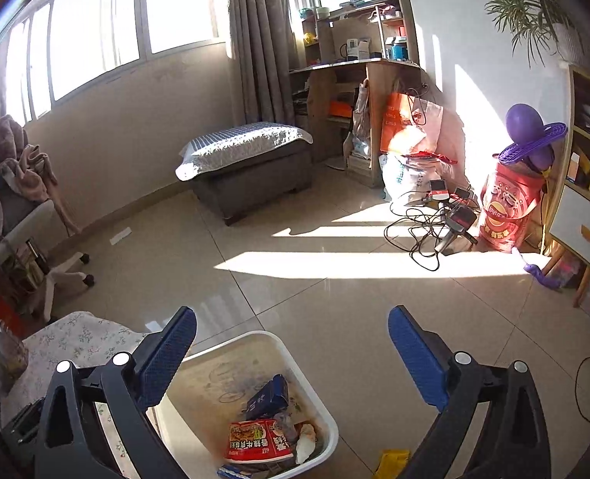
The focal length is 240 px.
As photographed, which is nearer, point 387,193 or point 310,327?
point 310,327

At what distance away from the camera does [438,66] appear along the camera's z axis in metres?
0.79

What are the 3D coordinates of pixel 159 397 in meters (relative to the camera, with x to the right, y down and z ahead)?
(-0.051, 0.059, 0.064)

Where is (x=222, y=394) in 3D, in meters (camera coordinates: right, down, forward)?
(-0.140, 0.299, 0.376)

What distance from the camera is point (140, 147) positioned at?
4.403ft

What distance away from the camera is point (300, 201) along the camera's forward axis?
1228 mm

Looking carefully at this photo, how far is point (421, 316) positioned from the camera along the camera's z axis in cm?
58.8

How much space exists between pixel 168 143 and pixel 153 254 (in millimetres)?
891

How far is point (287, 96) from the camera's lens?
4.814 ft

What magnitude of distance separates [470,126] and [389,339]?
102.0 cm

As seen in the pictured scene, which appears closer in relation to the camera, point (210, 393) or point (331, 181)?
point (210, 393)

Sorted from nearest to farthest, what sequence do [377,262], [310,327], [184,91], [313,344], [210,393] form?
[210,393] → [313,344] → [310,327] → [377,262] → [184,91]

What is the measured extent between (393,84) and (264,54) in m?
0.88

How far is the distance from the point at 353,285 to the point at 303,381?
0.50m

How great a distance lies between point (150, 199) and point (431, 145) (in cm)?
183.4

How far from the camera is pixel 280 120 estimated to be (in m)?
1.54

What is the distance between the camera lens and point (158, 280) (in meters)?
0.86

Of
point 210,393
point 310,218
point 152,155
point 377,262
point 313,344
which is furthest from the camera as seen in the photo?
point 152,155

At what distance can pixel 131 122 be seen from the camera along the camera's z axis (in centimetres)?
121.9

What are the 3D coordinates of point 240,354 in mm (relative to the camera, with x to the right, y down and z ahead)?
(-87, 182, 343)

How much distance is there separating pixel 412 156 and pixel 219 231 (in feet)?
3.17

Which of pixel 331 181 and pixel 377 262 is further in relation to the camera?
pixel 331 181

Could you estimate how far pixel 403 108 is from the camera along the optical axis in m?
0.90
